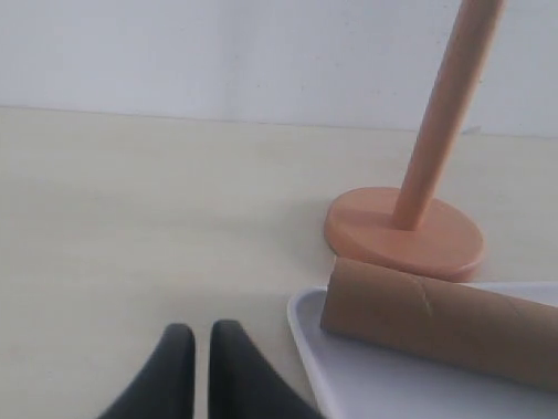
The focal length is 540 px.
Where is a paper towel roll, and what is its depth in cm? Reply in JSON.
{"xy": [481, 331], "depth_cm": 32.7}
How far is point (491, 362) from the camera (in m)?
0.33
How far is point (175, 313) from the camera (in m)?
0.39
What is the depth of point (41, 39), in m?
0.62
